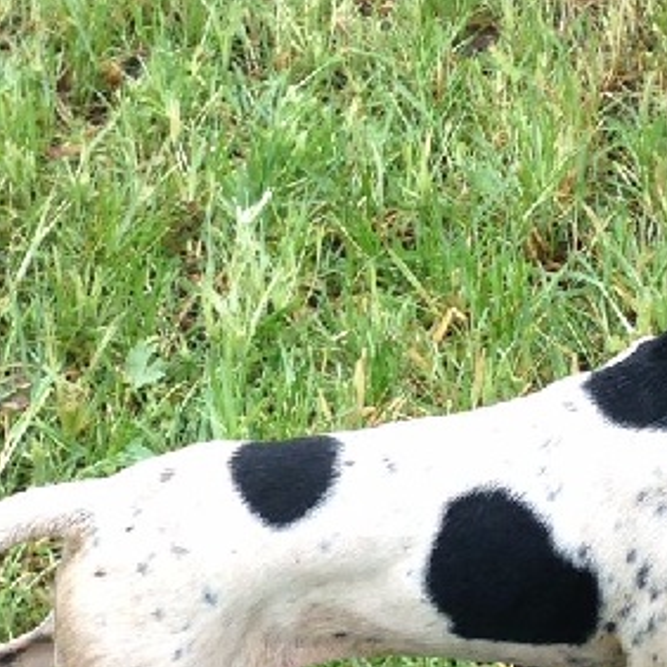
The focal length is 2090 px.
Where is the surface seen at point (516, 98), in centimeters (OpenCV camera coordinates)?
(45, -58, 518)

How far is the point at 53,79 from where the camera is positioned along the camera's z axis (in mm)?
5395

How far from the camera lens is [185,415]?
440 centimetres

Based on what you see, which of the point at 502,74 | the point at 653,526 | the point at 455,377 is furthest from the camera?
the point at 502,74

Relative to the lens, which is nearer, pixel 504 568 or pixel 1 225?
pixel 504 568

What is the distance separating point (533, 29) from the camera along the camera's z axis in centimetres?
542

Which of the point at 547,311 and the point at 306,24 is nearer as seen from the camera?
the point at 547,311

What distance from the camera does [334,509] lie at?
9.85 feet

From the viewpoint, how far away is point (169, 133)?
5206mm

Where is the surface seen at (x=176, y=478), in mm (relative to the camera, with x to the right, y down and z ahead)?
(-230, 213, 3063)

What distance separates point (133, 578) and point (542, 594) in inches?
23.6

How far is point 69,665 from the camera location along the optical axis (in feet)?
9.97

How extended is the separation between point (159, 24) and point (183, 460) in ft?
8.64

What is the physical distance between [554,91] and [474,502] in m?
2.34

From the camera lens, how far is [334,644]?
3.11m

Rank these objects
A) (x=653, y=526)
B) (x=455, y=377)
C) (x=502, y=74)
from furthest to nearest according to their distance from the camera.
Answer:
1. (x=502, y=74)
2. (x=455, y=377)
3. (x=653, y=526)

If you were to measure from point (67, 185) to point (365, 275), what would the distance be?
764 mm

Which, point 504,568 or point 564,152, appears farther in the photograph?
point 564,152

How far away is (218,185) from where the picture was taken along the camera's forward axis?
500 cm

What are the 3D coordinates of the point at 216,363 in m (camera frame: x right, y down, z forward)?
(-0.25, 0.06, 4.49)

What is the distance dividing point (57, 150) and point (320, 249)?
0.81 metres

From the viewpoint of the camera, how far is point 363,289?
15.6 feet

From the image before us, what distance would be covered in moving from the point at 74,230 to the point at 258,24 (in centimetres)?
102
